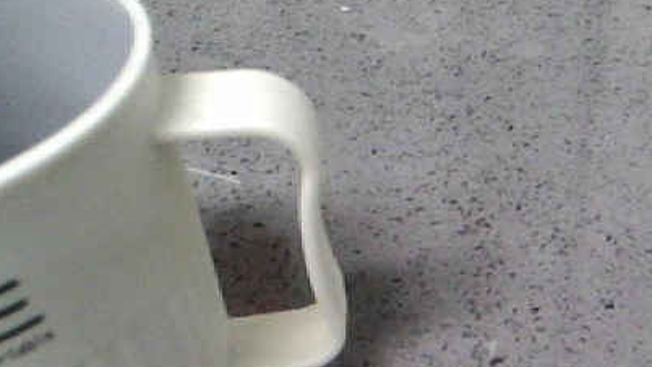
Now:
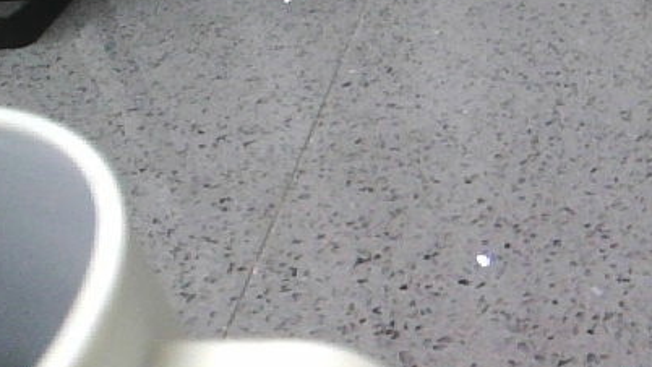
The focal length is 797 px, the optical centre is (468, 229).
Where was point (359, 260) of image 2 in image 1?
out of view
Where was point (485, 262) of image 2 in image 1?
out of view
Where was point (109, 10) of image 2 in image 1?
out of view
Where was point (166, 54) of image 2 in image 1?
out of view
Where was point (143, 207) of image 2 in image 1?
out of view
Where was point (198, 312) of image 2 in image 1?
out of view
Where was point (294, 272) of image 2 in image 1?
out of view
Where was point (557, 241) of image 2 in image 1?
out of view
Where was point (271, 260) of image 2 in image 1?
out of view
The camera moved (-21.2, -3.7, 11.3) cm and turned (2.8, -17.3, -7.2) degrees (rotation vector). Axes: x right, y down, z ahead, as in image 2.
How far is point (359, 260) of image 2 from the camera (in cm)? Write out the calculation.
Match in image 1: out of view, so can't triangulate
Depth ≈ 21.4 cm
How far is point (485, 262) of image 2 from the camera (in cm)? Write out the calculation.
Match in image 1: out of view, so can't triangulate
Depth ≈ 20.8 cm
